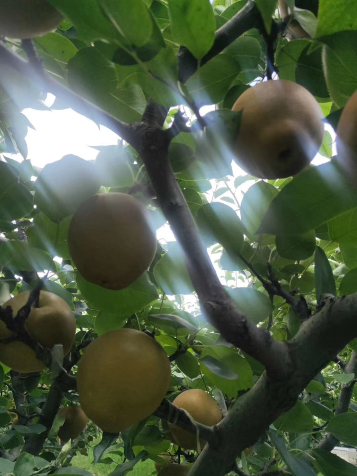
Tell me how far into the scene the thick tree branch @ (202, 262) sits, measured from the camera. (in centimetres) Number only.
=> 57.8
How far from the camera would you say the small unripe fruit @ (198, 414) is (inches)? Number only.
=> 32.5
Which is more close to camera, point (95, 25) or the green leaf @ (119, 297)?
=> point (95, 25)
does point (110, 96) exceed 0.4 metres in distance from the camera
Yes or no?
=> Yes.
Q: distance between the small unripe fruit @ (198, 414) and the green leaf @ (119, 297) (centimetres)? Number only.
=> 21.8
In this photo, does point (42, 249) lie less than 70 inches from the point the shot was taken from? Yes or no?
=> Yes.
